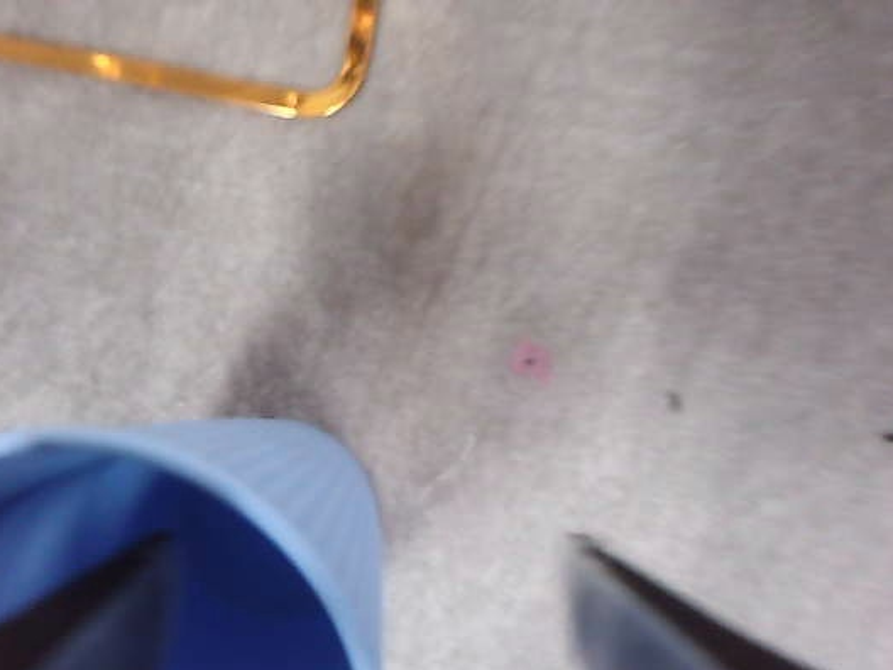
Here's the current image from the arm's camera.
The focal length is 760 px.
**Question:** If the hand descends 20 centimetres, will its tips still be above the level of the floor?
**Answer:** No

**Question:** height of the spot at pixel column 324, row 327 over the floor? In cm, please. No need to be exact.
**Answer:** Around 0 centimetres

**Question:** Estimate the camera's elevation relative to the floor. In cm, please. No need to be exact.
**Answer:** Around 20 centimetres

